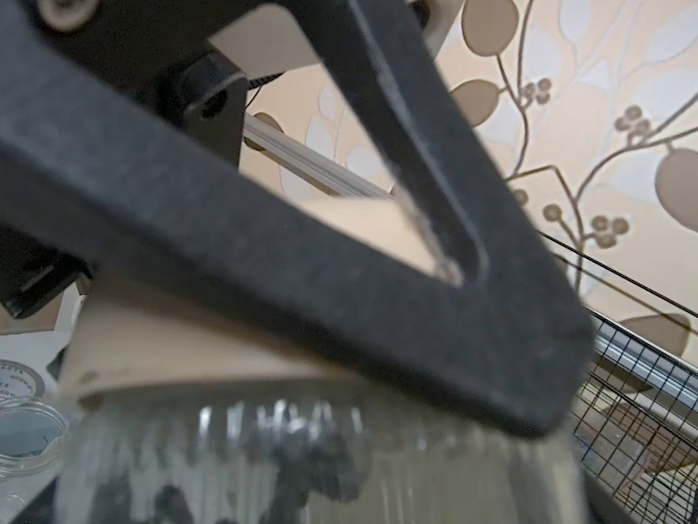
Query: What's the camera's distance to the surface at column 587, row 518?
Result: Roughly 7.6cm from the viewpoint.
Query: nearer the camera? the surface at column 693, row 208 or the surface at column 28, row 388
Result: It looks like the surface at column 693, row 208 is nearer.
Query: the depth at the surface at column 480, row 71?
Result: About 63.2cm from the camera.
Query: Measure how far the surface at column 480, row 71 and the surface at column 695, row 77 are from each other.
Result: ~22.1cm
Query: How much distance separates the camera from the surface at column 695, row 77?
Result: Approximately 50.7cm.
